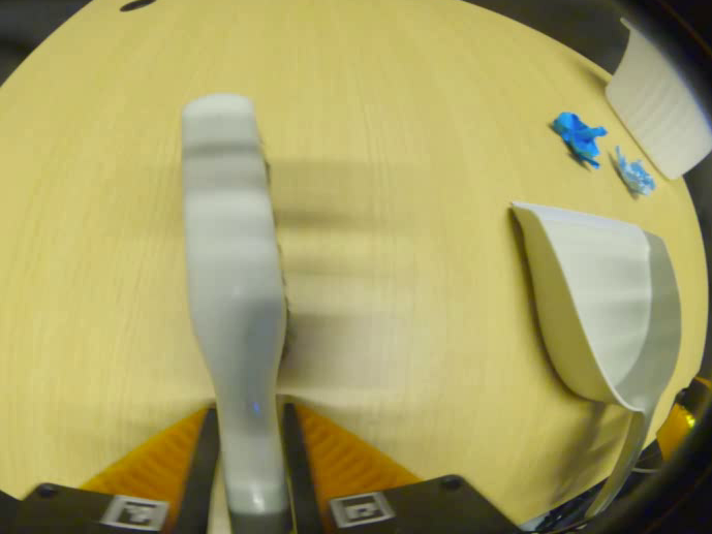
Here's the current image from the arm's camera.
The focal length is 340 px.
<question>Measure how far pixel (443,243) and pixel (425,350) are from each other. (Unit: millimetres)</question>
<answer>around 77 mm</answer>
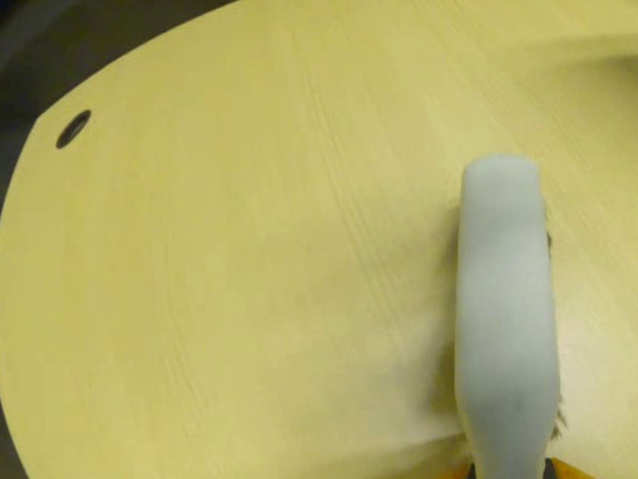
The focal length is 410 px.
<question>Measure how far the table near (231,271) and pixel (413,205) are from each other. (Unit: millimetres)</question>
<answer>around 102 mm</answer>
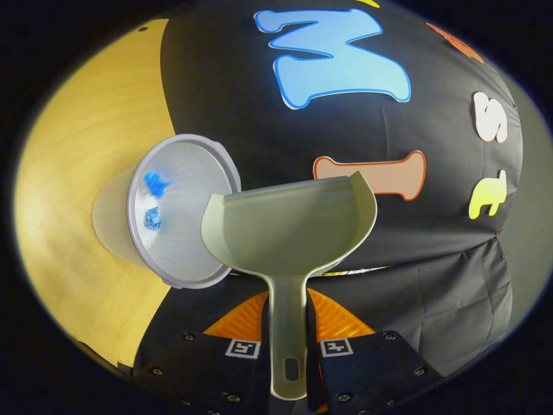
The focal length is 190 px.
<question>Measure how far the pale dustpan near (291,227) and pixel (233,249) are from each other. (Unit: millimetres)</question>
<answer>around 56 mm</answer>
